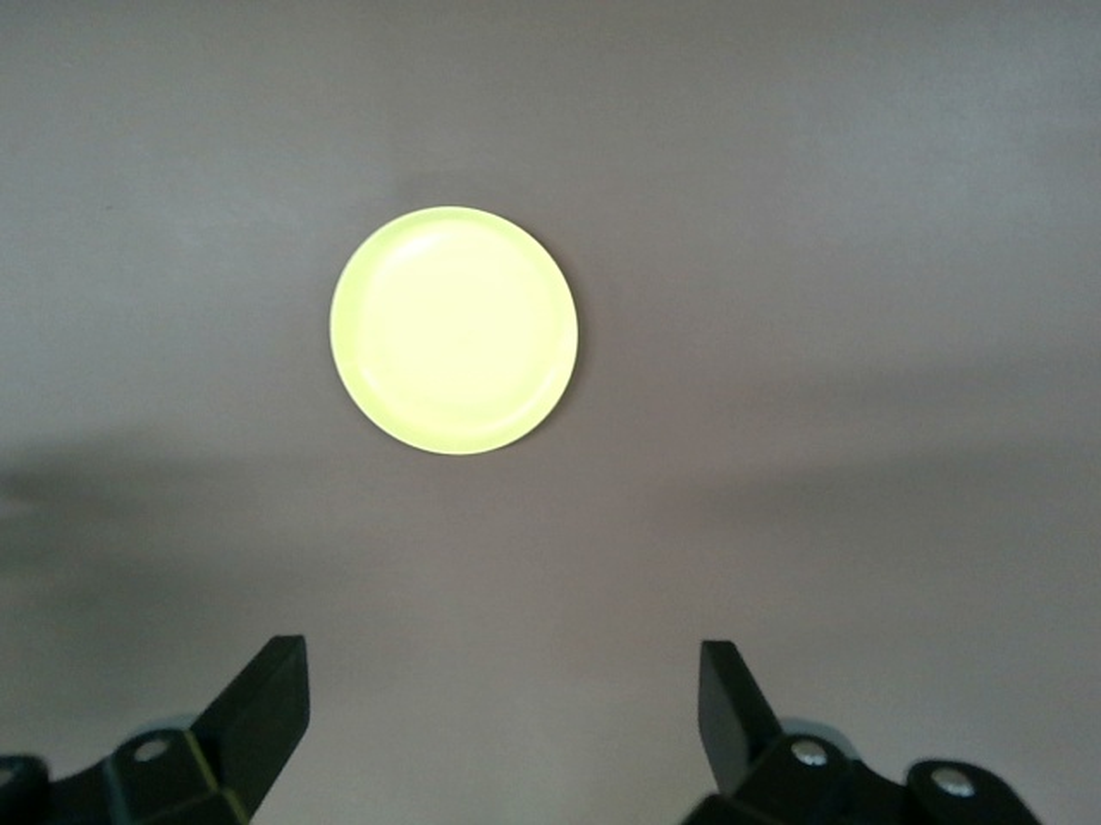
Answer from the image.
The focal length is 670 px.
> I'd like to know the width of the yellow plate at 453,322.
0.187 m
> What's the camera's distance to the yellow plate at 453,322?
0.508 m
